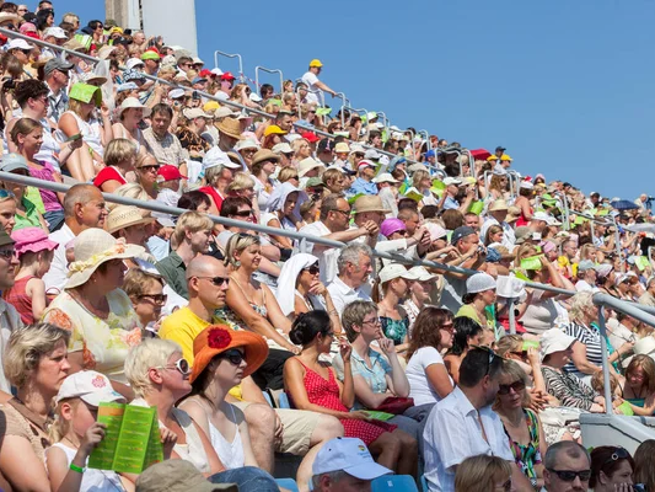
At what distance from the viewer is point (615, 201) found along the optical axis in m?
27.6

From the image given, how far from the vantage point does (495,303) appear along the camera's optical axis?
1067 centimetres

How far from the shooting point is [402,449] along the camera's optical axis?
6.52 metres

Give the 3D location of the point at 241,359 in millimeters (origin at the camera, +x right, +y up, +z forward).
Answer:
(-424, -560, 5679)

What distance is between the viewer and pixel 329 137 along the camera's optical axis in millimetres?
19720

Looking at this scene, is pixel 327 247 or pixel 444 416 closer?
pixel 444 416

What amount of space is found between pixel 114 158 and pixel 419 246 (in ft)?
9.63

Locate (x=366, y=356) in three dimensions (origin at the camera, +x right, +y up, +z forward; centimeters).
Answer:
(26, -74, 770)

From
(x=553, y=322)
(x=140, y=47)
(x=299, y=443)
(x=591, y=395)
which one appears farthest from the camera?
(x=140, y=47)

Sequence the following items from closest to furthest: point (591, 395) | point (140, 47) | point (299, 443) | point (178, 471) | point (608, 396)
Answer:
point (178, 471) → point (299, 443) → point (608, 396) → point (591, 395) → point (140, 47)

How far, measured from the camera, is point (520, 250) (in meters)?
13.0

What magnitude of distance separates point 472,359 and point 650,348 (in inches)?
155

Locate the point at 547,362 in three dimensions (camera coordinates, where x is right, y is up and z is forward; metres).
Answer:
(1.80, -0.95, 9.39)

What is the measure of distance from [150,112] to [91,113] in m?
1.37

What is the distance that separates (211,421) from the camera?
554 cm

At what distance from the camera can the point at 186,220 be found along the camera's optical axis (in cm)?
800

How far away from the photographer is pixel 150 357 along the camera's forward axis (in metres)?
5.12

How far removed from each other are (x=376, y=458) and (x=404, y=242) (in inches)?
154

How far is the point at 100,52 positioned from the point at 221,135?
2.96 metres

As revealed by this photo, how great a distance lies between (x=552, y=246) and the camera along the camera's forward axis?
1483 cm

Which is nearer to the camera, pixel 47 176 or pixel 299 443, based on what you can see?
pixel 299 443

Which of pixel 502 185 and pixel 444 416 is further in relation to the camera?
pixel 502 185

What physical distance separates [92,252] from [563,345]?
4.48 meters
